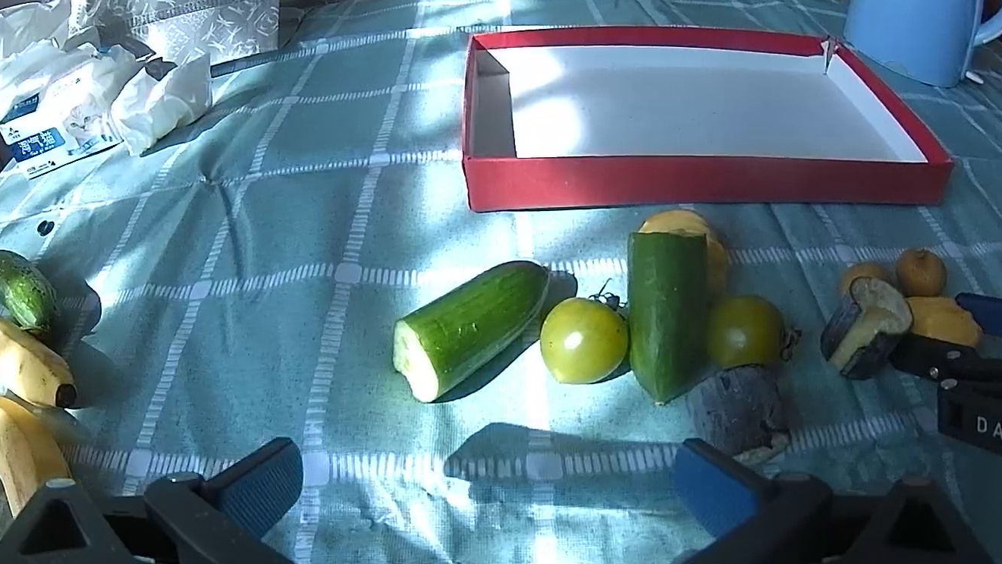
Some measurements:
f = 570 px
depth reading for the light green tomato seen at x=584, y=335 ... 213 millimeters
width of the light green tomato seen at x=584, y=335 ... 35 millimeters
measured distance the light green tomato seen at x=584, y=335 to the small whole cucumber seen at x=11, y=277 ... 344 millimeters
